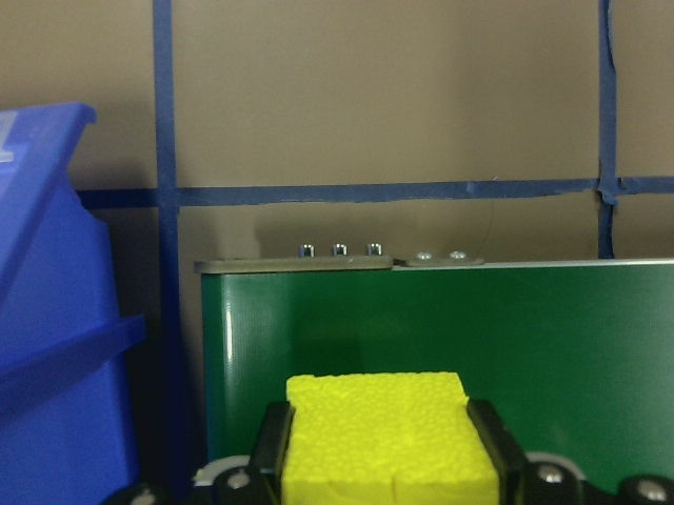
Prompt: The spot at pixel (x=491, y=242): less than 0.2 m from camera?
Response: No

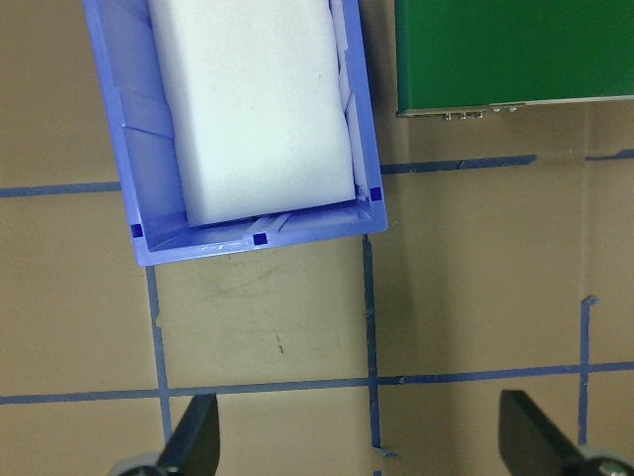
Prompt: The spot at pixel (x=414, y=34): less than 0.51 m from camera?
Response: Yes

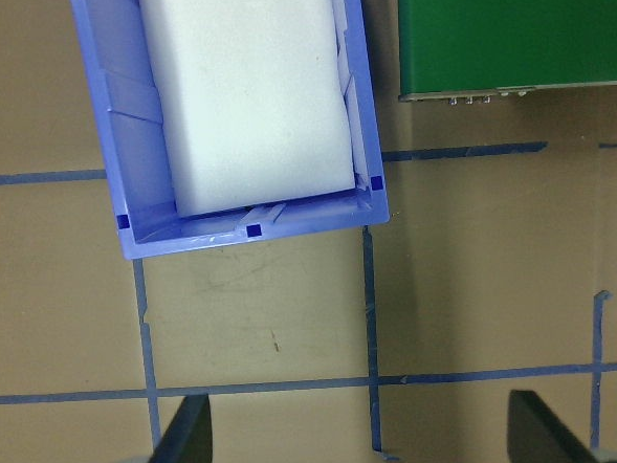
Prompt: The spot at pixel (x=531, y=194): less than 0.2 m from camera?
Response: No

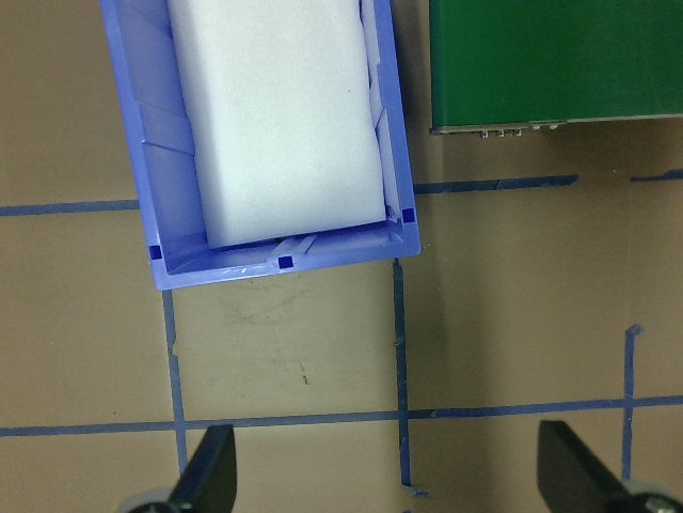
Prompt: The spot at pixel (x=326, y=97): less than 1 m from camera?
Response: Yes

